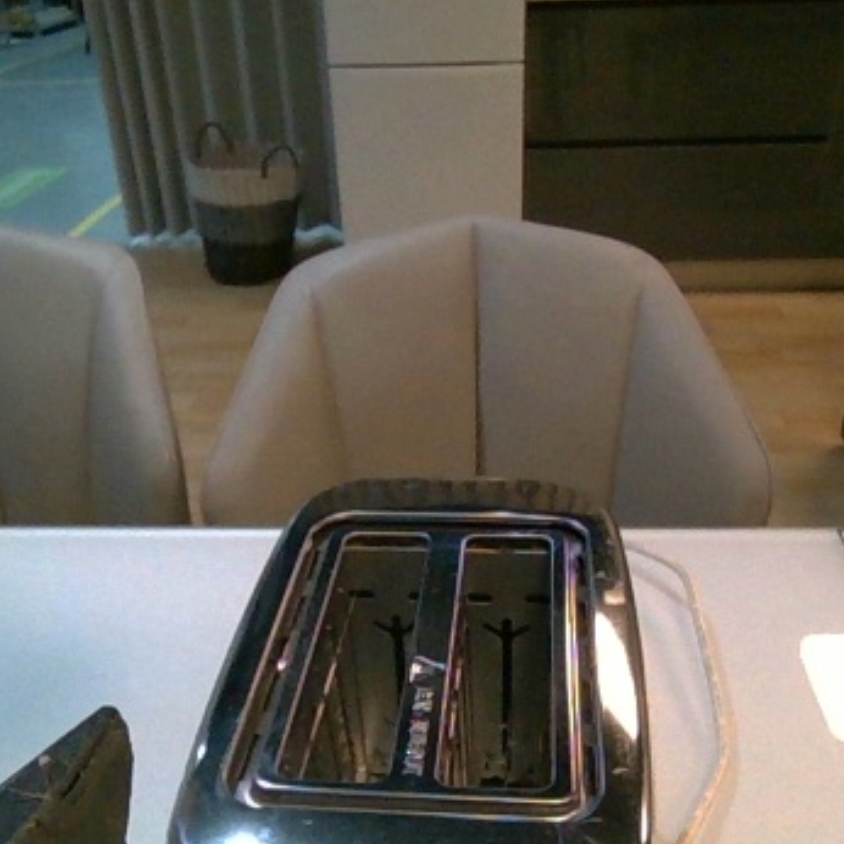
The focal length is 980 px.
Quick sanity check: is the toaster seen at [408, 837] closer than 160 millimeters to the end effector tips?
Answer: No.
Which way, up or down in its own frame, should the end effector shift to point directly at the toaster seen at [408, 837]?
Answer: Down.
